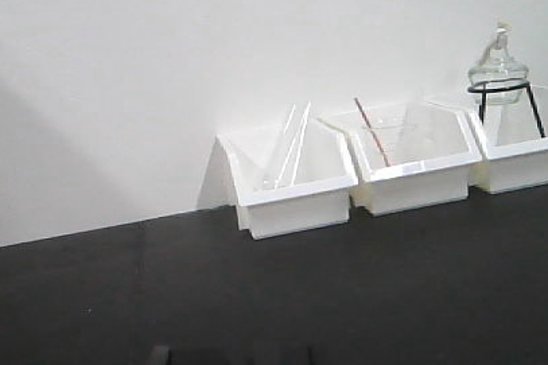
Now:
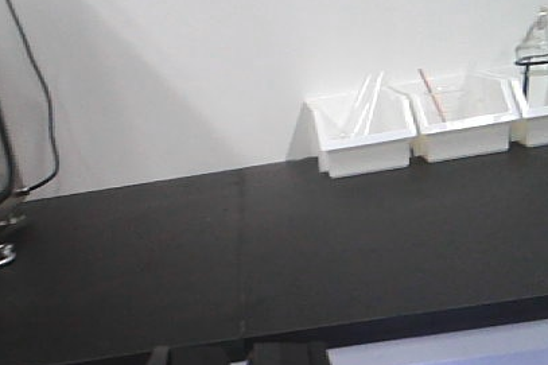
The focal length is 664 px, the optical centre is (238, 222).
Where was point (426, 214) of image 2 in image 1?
[385, 306]
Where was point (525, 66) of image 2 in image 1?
[481, 94]
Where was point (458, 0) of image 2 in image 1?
[396, 14]
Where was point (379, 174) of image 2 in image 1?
[313, 234]
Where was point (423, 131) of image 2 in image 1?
[366, 178]
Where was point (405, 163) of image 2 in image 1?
[345, 217]
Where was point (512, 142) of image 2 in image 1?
[471, 187]
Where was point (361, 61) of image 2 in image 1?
[284, 87]
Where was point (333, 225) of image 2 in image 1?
[258, 325]
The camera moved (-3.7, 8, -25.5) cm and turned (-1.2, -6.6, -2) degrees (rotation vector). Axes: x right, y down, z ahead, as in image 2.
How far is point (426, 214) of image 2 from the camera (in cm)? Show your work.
Same point in image 1: (385, 306)
Lens distortion: small
Corrected for the turn = (385, 306) rotated by (1.2, 6.6, 2) degrees = (464, 301)
Disparity in y = 301 - 214 = 87 px
Pixels from centre = 301 - 222 = 79 px
Depth = (focal length × move down - pixels from centre × move ahead) / disparity = (664 × 8 - 79 × (-25.5)) / 87 = (5312 - (-2014.5)) / 87 = 7326.5 / 87 = 84.2 cm
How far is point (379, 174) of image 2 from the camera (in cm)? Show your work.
Same point in image 1: (313, 234)
Lens distortion: small
Corrected for the turn = (313, 234) rotated by (1.2, 6.6, 2) degrees = (392, 224)
Disparity in y = 224 - 174 = 50 px
Pixels from centre = 224 - 222 = 2 px
Depth = (focal length × move down - pixels from centre × move ahead) / disparity = (664 × 8 - 2 × (-25.5)) / 50 = (5312 - (-51)) / 50 = 5363 / 50 = 107.3 cm
